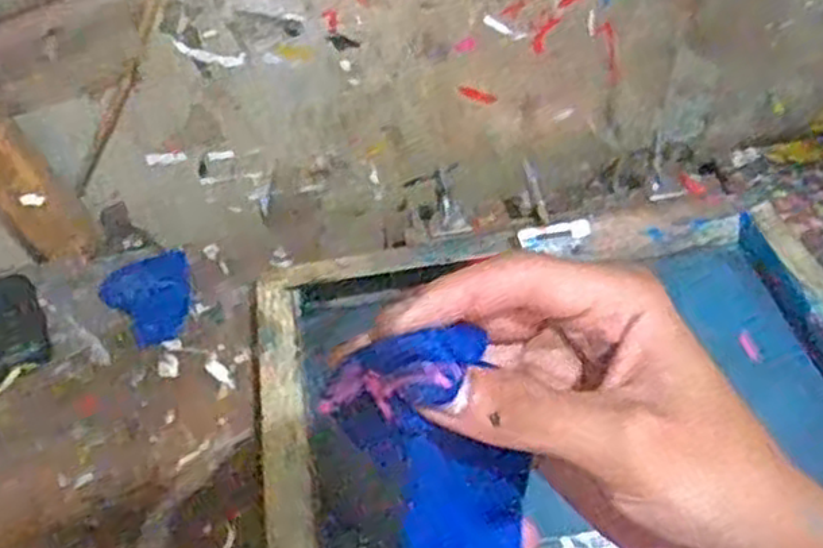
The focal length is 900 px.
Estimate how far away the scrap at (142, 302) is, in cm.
78.0
